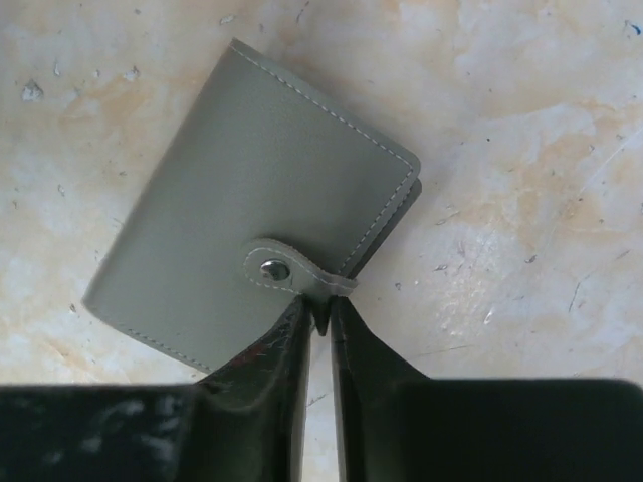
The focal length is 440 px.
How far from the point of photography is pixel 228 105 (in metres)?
0.159

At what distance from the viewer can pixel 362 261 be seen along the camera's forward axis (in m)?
0.163

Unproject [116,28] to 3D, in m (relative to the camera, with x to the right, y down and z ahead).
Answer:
(-0.078, -0.081, 0.166)

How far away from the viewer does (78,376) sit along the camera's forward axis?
0.637ft

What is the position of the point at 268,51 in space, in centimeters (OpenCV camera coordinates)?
(-1.9, -6.9, 16.0)

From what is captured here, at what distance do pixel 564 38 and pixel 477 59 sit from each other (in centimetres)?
2.9

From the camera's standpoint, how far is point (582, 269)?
0.157 meters

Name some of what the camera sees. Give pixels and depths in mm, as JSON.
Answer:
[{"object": "card holder", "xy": [240, 201], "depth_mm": 164}]

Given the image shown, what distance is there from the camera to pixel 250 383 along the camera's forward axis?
0.256 ft

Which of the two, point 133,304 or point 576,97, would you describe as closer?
point 576,97

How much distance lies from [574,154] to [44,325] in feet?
0.741

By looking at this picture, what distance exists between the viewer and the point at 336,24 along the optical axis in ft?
0.509

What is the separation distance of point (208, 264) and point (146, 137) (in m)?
0.056

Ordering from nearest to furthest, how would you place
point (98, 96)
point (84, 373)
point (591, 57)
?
point (591, 57) → point (98, 96) → point (84, 373)

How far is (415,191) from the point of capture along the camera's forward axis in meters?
0.157

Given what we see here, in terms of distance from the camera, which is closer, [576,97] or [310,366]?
[576,97]

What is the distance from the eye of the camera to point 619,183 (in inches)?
5.92

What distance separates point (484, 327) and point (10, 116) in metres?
0.207
